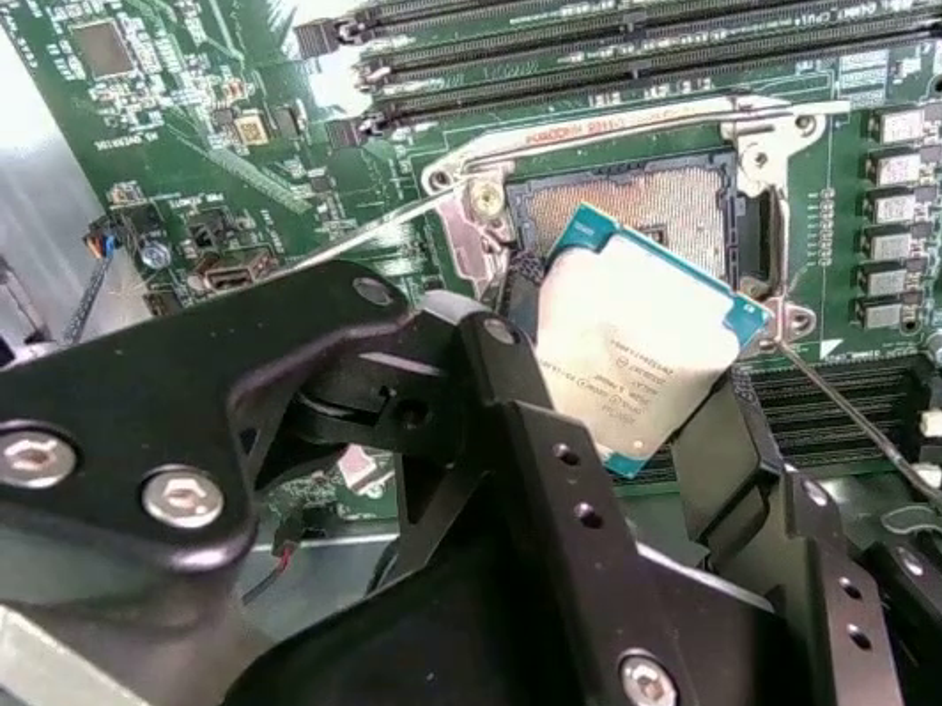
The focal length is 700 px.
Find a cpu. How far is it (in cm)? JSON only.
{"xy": [627, 353], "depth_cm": 14.8}
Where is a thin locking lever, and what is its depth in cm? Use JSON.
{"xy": [882, 443], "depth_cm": 21.6}
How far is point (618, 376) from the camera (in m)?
0.151
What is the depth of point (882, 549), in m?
0.120
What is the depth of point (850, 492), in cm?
23.9
